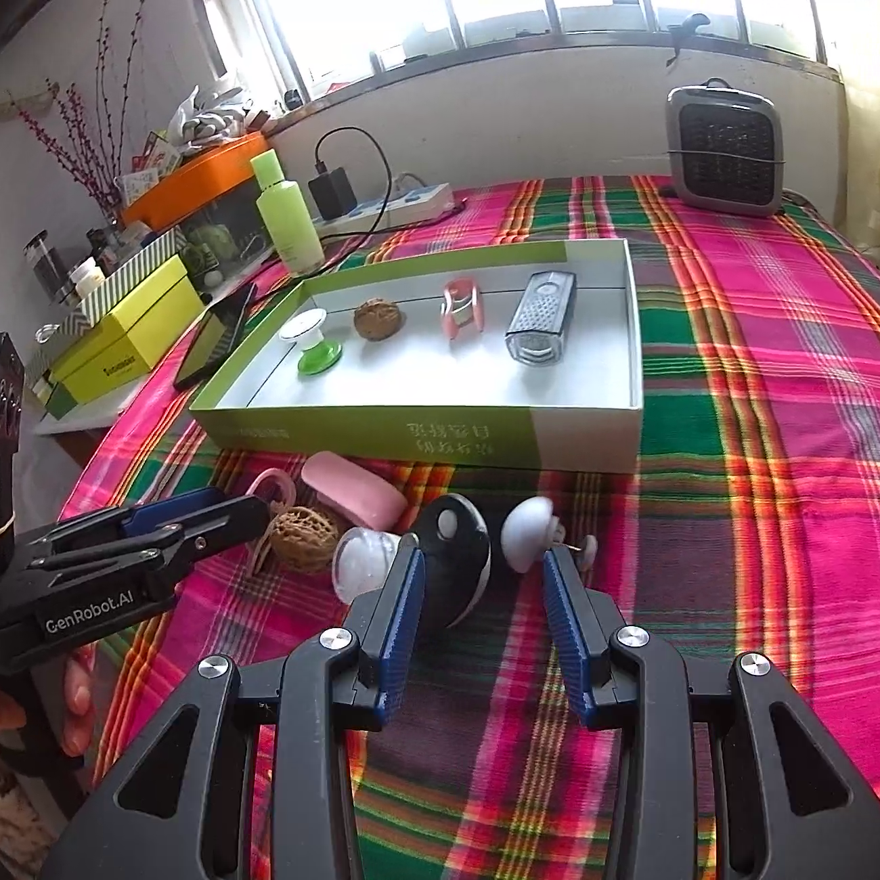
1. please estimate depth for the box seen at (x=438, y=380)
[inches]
The depth is 8.6 in.
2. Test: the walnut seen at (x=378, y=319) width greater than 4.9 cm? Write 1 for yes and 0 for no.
0
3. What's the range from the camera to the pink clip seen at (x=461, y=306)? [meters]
0.240 m from the camera.
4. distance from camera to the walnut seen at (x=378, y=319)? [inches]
I'd estimate 9.7 in.
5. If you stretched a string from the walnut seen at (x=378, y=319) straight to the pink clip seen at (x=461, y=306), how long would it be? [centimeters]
It comes to 5.2 cm.
